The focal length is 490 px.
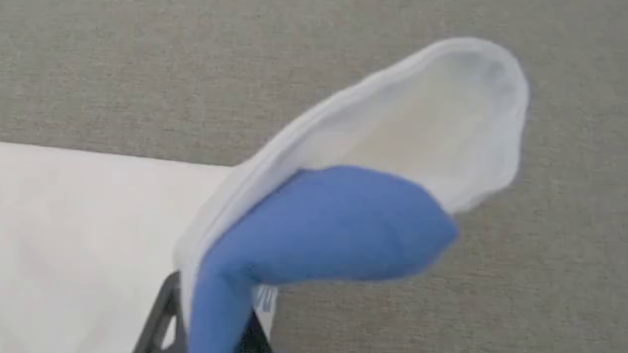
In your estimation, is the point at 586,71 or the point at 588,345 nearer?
the point at 588,345

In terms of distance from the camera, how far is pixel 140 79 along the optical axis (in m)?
0.30

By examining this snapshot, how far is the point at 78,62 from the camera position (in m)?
0.30

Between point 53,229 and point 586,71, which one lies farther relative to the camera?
point 586,71

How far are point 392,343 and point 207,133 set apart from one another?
0.483 feet

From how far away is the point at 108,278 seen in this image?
20.9 cm

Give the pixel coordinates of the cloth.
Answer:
[207,334]

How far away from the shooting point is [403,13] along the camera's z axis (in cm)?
36.7

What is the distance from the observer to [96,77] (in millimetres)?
294

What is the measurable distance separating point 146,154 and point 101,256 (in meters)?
0.07

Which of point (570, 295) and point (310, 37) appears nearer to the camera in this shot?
point (570, 295)

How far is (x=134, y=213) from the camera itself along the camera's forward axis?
0.23 metres

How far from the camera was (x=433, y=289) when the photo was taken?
0.780 ft

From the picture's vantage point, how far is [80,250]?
8.48 inches

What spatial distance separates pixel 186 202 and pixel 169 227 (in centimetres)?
1.7

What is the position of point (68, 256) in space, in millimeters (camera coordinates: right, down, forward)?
(-115, 36, 213)

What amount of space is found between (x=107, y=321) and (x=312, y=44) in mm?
219

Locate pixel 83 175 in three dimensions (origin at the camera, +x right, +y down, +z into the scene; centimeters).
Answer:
(-12.0, -0.3, 24.3)
